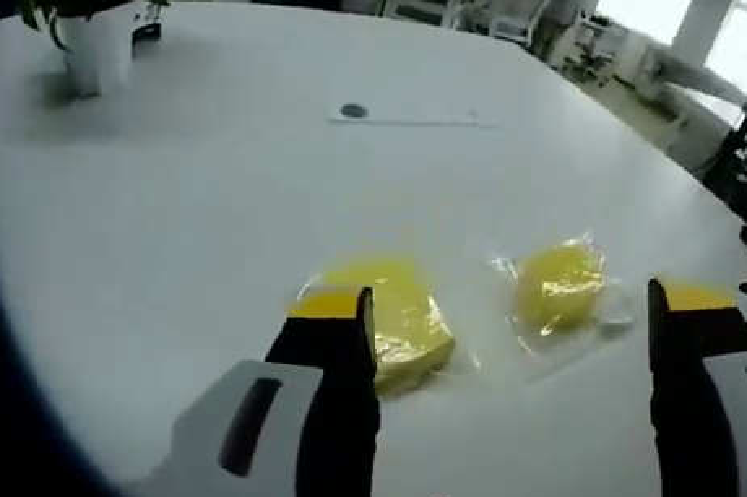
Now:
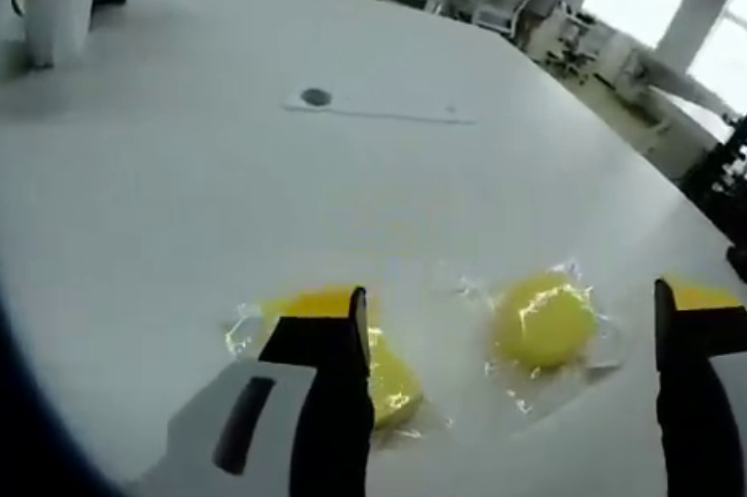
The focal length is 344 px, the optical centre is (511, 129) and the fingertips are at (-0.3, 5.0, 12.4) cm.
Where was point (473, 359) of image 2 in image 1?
[498, 314]
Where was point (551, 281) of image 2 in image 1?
[567, 254]
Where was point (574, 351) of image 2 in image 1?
[588, 313]
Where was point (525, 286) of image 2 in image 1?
[543, 259]
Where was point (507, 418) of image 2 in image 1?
[528, 366]
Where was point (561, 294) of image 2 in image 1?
[574, 261]
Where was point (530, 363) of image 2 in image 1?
[548, 322]
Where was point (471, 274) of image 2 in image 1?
[496, 250]
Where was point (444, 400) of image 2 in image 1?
[472, 346]
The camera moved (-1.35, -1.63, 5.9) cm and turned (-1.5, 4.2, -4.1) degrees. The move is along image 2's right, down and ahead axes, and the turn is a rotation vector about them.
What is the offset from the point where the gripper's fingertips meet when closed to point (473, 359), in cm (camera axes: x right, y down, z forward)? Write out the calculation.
Same point in image 1: (498, 314)
Lens distortion: too large to triangulate
Depth ≈ 21.6 cm
Right of the camera ≈ -2.8 cm
Down from the camera ≈ 17.3 cm
Offset = (right, down, depth) − fingertips = (-2.8, 17.3, 21.6) − (-0.3, 5.0, 12.4) = (-2.5, 12.3, 9.2) cm
Would the fingertips close on that exact spot? no
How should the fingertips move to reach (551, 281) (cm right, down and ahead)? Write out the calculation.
Same point in image 1: (567, 254)
Lens distortion: too large to triangulate
Depth ≈ 26.8 cm
Right of the camera ≈ 3.4 cm
Down from the camera ≈ 12.8 cm
Offset = (right, down, depth) − fingertips = (3.4, 12.8, 26.8) − (-0.3, 5.0, 12.4) = (3.7, 7.8, 14.4) cm
Would the fingertips close on that exact spot? no
